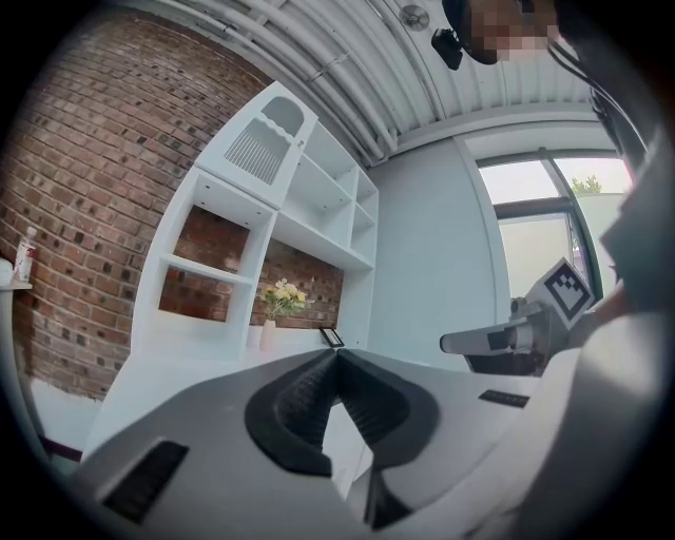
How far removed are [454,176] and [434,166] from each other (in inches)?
9.69

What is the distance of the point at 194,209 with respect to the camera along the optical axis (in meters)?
0.51

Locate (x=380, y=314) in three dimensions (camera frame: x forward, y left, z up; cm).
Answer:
(113.9, -32.2, -34.5)

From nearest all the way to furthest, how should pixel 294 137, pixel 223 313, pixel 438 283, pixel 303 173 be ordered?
pixel 294 137 < pixel 223 313 < pixel 303 173 < pixel 438 283

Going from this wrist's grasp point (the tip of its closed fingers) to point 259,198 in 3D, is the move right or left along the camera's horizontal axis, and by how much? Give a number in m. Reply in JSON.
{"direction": "left", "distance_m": 0.248}

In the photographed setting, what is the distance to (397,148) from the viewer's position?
1.30m

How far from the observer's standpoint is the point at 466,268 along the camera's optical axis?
867mm

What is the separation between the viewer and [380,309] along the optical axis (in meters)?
1.15

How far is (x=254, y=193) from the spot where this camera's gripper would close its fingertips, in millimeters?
496

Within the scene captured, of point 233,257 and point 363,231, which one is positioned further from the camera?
point 363,231

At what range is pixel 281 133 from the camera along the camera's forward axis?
49.1cm

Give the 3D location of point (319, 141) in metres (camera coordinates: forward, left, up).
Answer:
(0.780, 0.105, 0.741)

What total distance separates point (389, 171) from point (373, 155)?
23.9 cm

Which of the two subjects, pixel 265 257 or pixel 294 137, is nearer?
pixel 294 137

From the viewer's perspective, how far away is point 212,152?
0.32 metres

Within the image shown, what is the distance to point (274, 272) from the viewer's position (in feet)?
2.65

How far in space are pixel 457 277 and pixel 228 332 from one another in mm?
1248

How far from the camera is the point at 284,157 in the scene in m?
0.51

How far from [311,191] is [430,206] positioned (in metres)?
0.96

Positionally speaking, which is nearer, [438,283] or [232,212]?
[232,212]

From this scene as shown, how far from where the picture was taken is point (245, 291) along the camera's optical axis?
447 mm

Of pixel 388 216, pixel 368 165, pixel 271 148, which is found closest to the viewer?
pixel 271 148

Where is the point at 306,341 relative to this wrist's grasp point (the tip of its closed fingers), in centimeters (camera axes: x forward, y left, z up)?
(71.1, 17.6, -34.5)

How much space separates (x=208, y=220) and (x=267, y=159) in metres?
0.37

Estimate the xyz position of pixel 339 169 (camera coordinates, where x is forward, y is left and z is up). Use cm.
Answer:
(97.1, -1.4, 67.2)

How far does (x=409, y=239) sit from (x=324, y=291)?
0.77 metres

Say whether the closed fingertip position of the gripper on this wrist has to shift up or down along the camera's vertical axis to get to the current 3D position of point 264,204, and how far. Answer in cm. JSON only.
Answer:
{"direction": "up", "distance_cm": 26.0}
